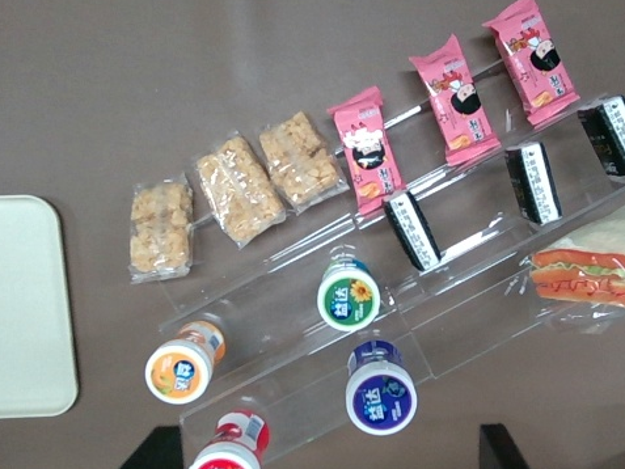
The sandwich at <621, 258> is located 0.298 meters from the end effector's fingertips.
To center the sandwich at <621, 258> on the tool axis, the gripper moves 0.197 meters to the right and 0.023 meters up.
